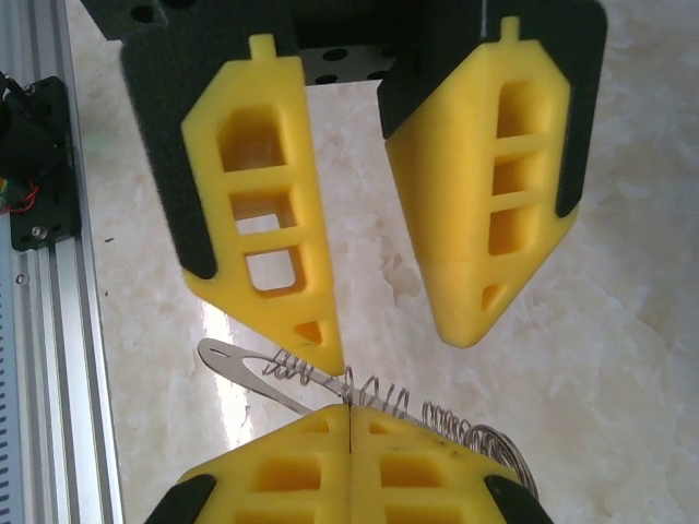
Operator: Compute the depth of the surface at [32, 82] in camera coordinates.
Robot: Roughly 49.4 centimetres.
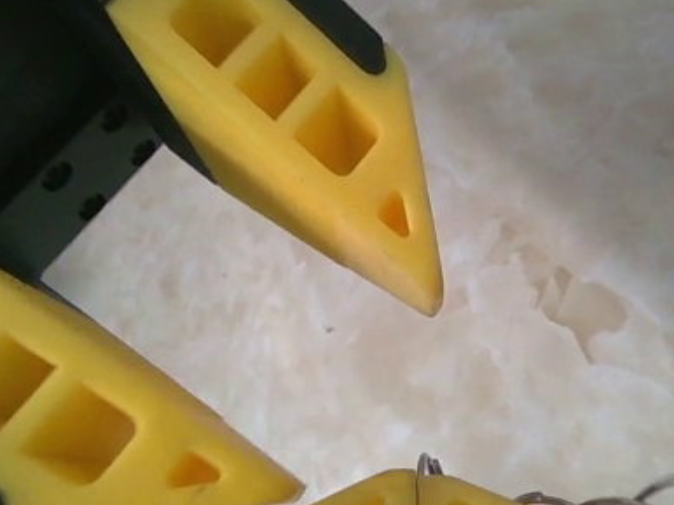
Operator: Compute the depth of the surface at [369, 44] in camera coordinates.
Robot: Roughly 10.5 centimetres.
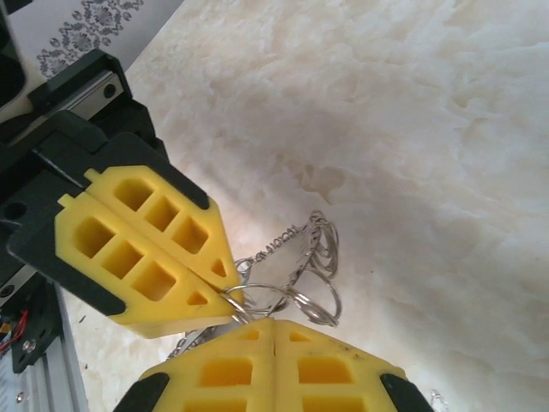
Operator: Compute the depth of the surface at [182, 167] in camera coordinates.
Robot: Roughly 37.4 centimetres.
